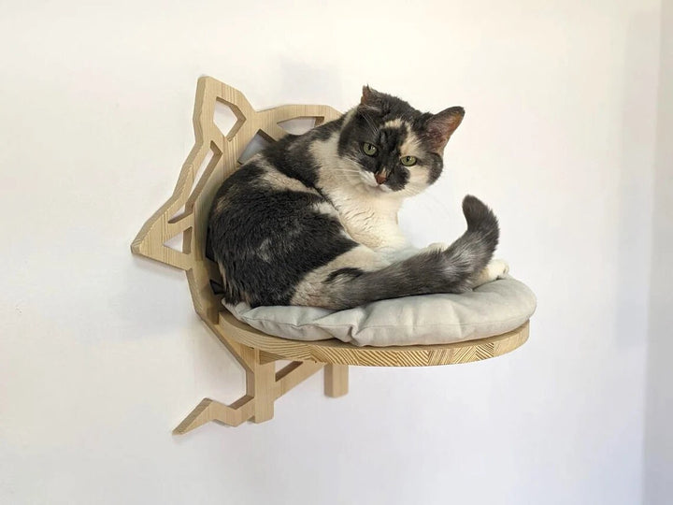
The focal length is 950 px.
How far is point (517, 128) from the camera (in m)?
1.622
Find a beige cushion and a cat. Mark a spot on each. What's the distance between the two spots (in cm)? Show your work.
Beige cushion: at (402, 316), depth ~ 107.2 cm
Cat: at (345, 215), depth ~ 123.4 cm
Offset across the image ~ 13.6 cm
Depth offset = 123.4 - 107.2 = 16.2 cm
Distance = sqrt(offset across the image**2 + depth offset**2) = sqrt(13.6**2 + 16.2**2) = 21.2 cm
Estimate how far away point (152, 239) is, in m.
1.175
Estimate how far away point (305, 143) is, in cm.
124.9
